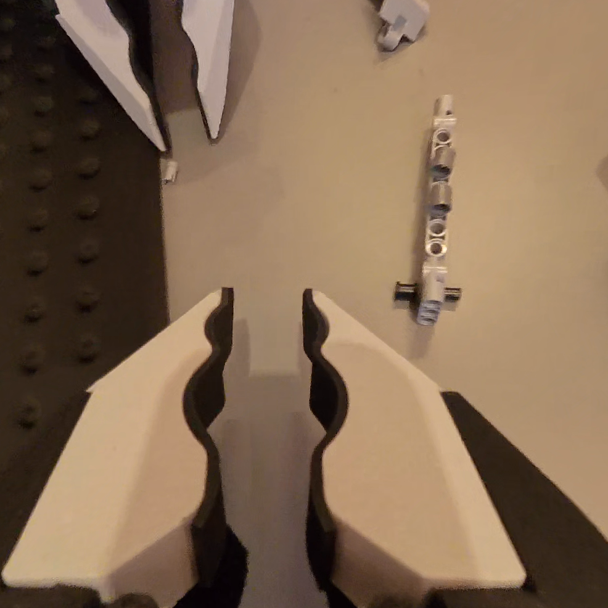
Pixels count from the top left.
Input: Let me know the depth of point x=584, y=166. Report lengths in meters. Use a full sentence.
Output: Point x=584, y=166 lies at roughly 0.215m from the camera.
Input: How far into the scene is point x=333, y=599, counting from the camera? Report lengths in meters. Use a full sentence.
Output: Point x=333, y=599 has a depth from the camera of 0.158m.
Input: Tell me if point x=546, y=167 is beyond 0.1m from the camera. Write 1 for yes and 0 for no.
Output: 1
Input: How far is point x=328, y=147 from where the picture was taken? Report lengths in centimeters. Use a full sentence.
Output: In camera coordinates, point x=328, y=147 has a depth of 23.4cm.
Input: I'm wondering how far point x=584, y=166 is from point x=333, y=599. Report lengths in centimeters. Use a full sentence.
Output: A string stretched from point x=333, y=599 to point x=584, y=166 would measure 19.2cm.
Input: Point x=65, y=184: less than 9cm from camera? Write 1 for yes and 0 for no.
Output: 0
